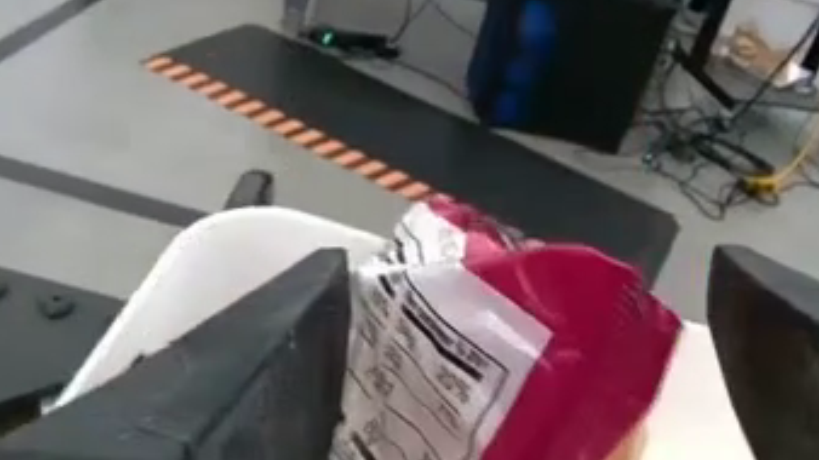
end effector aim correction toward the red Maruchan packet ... 0.0 inches left and 0.3 inches down
